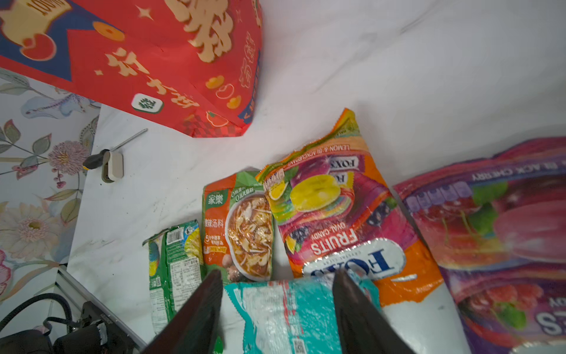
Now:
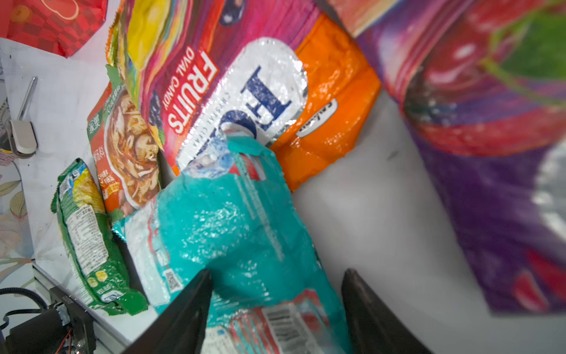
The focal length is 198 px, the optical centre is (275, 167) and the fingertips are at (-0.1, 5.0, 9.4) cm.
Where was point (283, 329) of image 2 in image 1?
out of view
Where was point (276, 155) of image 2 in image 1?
[378, 288]
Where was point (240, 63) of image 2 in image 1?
[372, 243]
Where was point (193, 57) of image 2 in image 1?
[344, 228]
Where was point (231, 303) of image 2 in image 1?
out of view
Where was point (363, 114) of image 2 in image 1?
[431, 288]
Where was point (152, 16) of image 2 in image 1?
[321, 195]
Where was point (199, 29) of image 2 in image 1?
[353, 219]
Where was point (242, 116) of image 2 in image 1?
[363, 263]
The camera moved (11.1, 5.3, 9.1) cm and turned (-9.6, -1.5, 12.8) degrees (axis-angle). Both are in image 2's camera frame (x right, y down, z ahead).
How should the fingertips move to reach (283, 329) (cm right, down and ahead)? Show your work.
Same point in image 1: out of view, so can't triangulate
Estimated depth ≈ 8.1 cm
Right of the camera ≈ 0.3 cm
Down from the camera ≈ 6.2 cm
Offset = (right, down, depth) − fingertips = (0.3, 6.2, 8.1) − (-0.1, 5.0, 9.4) = (0.4, 1.2, -1.3) cm
Between the fingers? yes
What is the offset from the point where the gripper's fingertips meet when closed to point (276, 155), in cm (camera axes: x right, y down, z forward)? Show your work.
Same point in image 1: (378, 288)
Lens distortion: small
Corrected for the turn = (378, 288) rotated by (9.6, 1.5, -12.8) degrees = (396, 224)
Disparity in x = 396 − 276 = 120 px
Pixels from centre = 396 − 275 = 121 px
Depth = (focal length × move right − pixels from centre × move ahead) / disparity = (198 × 11.1 − 121 × 9.1) / 120 = (2197.8 − 1101.1) / 120 = 1096.7 / 120 = 9.1 cm
Right of the camera = (x − centre x) × depth / focal length = (276 − 275) × 9.1 / 198 = 0.0 cm
Down from the camera = (y − centre y) × depth / focal length = (155 − 167) × 9.1 / 198 = -0.6 cm
Offset = (right, down, depth) − fingertips = (0.0, -0.6, 9.1) − (-0.1, 5.0, 9.4) = (0.1, -5.6, -0.3) cm
Between the fingers? no
